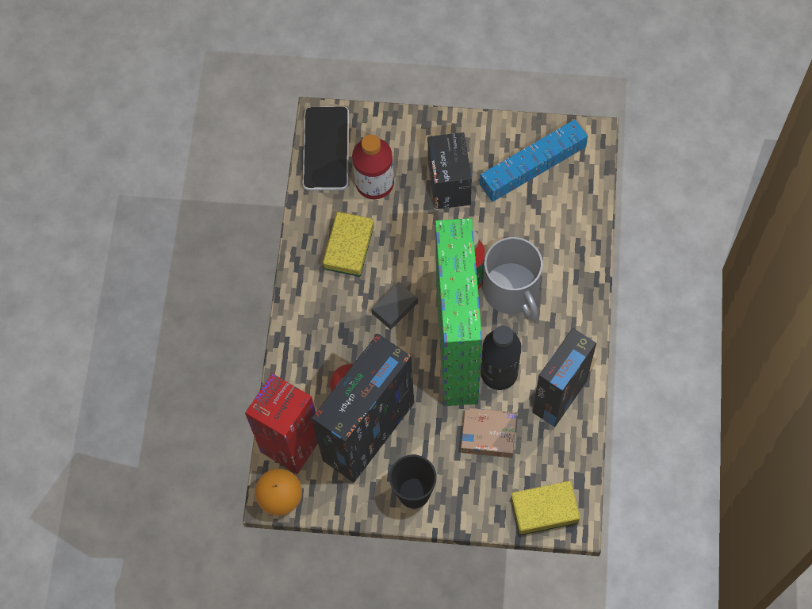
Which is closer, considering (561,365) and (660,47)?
(561,365)

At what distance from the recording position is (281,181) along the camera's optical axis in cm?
322.7

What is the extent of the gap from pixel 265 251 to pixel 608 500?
87.8 cm

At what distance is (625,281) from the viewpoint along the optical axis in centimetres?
312.0

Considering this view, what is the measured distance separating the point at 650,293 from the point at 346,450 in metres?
1.135

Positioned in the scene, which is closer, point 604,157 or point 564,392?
point 564,392

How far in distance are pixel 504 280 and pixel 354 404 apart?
42.3 centimetres

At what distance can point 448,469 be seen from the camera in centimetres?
233.8

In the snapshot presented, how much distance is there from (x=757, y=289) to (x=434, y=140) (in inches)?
26.65

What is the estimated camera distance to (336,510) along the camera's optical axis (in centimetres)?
231.8

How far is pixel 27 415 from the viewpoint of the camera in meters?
3.042

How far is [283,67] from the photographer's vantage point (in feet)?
10.936

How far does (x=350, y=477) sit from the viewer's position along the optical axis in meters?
2.318

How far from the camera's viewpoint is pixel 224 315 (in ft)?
10.215

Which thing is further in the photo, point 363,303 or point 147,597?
point 147,597

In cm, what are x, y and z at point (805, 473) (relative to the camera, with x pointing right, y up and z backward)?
(58.0, -24.6, -218.9)

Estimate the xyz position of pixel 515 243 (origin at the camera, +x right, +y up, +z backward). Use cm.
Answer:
(17.4, 9.7, -238.7)
